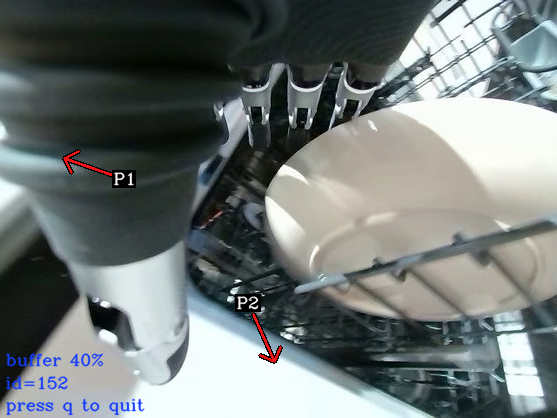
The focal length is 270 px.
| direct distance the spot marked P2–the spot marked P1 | 4.6 inches |
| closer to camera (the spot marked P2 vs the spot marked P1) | The spot marked P1 |
